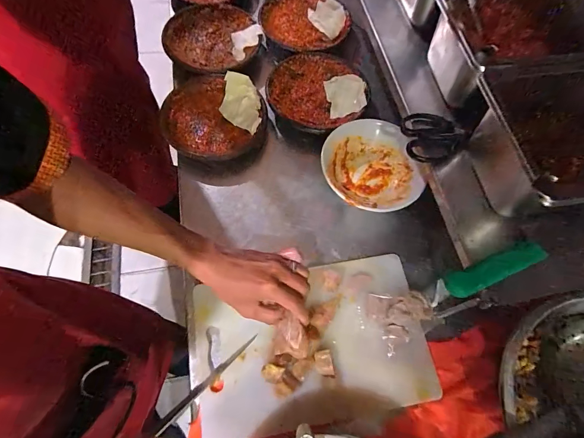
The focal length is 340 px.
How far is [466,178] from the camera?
19.67 inches

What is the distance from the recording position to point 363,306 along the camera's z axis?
1.496 feet

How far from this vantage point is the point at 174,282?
4.374 feet

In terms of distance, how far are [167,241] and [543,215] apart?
45.3cm

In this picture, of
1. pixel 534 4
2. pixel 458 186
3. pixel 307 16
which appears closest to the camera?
pixel 534 4

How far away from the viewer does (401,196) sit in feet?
1.689

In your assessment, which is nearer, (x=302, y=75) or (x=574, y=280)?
(x=574, y=280)

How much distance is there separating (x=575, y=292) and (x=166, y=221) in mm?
498

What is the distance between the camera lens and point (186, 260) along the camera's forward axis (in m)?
0.390

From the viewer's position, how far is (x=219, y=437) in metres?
0.393

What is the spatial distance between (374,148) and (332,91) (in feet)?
0.464

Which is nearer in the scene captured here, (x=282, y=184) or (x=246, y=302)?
(x=246, y=302)

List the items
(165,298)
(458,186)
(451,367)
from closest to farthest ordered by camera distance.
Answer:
1. (451,367)
2. (458,186)
3. (165,298)

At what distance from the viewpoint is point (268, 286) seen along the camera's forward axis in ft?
1.253

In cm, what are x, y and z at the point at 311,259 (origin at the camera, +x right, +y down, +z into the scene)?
(2.9, 6.0, 50.0)

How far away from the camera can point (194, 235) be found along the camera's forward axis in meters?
0.403

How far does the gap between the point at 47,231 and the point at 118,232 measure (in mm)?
1191

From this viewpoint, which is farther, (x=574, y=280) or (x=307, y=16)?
(x=307, y=16)

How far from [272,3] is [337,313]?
2.119ft

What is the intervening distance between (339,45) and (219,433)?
66.4cm

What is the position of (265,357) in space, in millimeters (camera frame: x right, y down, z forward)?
(-34, 179, 437)

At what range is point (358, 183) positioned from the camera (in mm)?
546

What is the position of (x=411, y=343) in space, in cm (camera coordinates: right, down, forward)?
(15.1, 15.8, 42.7)
